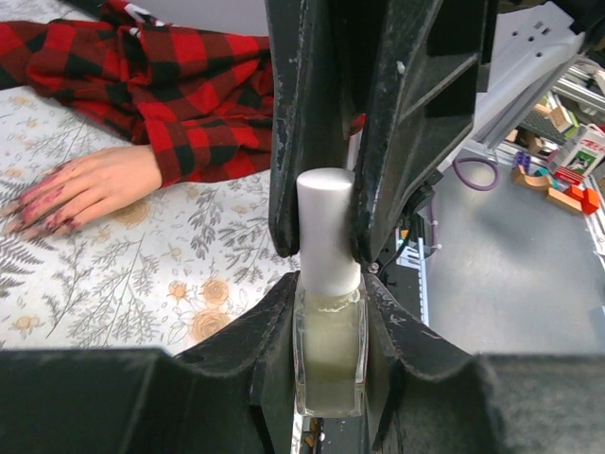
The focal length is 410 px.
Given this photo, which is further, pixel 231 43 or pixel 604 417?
pixel 231 43

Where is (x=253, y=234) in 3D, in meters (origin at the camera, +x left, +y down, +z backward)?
(0.059, 0.009, -0.514)

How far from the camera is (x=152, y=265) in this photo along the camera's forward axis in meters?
0.451

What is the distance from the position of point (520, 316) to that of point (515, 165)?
353mm

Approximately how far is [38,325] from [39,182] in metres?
0.168

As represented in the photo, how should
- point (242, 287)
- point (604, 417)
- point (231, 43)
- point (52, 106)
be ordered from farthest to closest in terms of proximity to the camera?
point (231, 43), point (52, 106), point (242, 287), point (604, 417)

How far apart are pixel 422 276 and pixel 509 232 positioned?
0.231m

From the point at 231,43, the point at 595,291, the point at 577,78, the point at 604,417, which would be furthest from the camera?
the point at 577,78

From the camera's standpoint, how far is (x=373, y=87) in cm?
9.5

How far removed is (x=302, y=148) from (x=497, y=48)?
0.409m

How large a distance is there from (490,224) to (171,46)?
55.0 cm

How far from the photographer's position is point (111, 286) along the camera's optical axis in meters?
0.426

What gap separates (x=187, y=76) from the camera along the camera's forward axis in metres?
0.560

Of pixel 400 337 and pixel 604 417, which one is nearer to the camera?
pixel 604 417

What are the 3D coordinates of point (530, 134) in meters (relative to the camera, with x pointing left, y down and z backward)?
(-0.509, -0.206, -0.863)

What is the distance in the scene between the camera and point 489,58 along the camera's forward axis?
0.451 ft

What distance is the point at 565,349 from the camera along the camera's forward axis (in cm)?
55.4

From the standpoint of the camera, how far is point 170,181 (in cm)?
49.3

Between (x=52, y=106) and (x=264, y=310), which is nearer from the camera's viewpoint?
(x=264, y=310)

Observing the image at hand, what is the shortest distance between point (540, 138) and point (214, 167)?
2.442 feet

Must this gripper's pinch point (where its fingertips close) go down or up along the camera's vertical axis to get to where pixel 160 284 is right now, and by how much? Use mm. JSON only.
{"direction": "down", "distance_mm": 40}

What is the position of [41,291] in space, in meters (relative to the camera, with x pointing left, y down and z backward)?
(0.247, 0.062, -0.404)

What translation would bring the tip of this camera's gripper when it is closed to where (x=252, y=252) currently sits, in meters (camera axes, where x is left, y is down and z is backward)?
(0.069, 0.010, -0.349)

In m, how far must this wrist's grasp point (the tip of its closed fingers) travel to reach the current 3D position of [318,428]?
0.309

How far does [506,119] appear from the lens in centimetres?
75.2

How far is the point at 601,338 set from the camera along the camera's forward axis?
1.931 feet

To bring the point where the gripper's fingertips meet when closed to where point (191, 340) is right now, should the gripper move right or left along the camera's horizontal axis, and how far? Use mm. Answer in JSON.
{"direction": "left", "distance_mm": 121}
